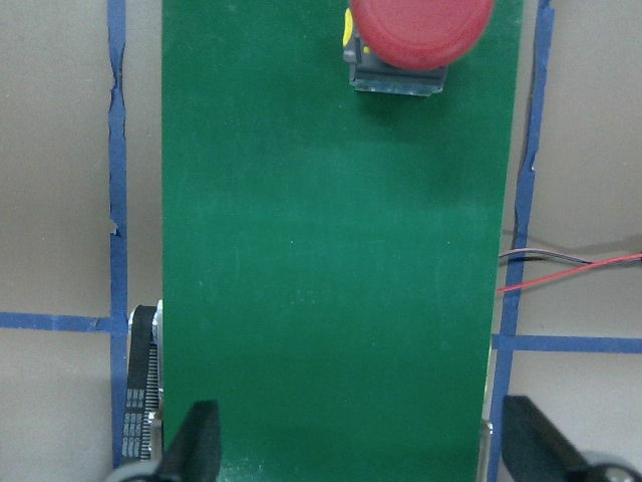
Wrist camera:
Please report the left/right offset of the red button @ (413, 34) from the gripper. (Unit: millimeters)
16mm right.

